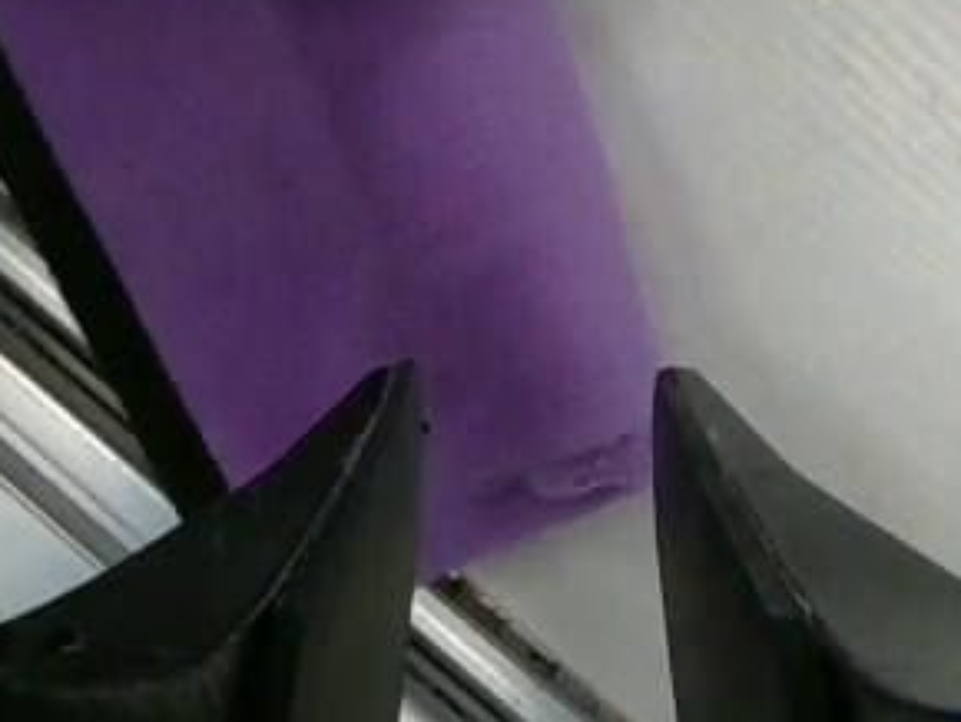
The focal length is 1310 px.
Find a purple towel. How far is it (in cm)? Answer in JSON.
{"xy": [333, 163], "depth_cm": 22.0}
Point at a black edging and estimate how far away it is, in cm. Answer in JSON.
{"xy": [183, 471], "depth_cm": 22.5}
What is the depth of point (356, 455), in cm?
11.1
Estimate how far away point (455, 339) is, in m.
0.218
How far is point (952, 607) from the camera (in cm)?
8.1
